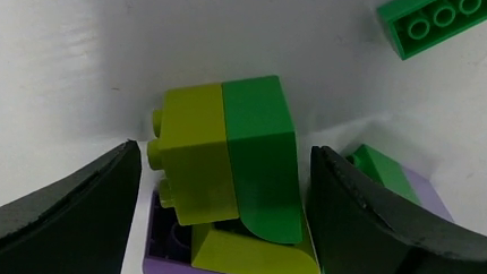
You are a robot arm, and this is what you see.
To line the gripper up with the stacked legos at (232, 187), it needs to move 0.3cm to the right.
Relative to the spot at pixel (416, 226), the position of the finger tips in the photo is higher.
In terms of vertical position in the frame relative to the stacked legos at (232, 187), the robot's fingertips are further up.
